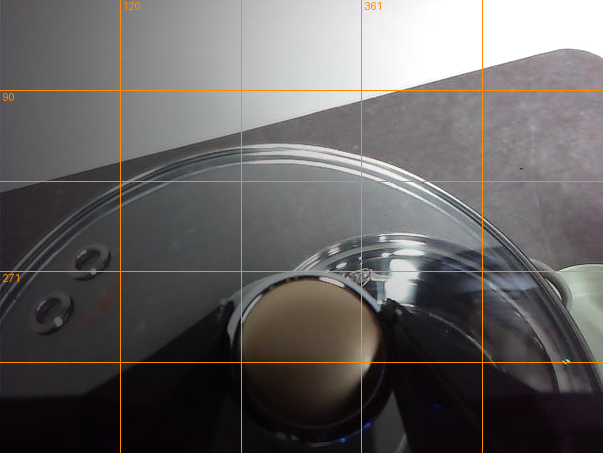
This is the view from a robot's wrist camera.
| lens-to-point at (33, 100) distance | 62.4cm. |
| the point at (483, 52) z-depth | 87.5cm. |
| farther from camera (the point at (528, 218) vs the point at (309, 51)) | The point at (309, 51). |
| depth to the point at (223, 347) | 11.0cm. |
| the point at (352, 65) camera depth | 78.4cm. |
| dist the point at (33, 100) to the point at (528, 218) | 72.3cm. |
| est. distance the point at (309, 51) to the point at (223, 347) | 70.6cm. |
